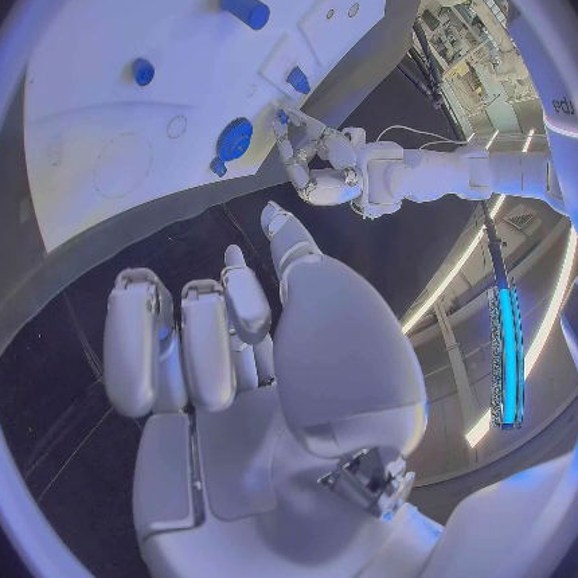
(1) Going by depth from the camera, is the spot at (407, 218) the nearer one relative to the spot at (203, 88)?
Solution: no
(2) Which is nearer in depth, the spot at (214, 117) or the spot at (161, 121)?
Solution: spot at (161, 121)
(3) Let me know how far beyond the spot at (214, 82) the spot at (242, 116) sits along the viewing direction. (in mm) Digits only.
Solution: 77
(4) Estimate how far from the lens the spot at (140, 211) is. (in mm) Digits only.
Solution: 182
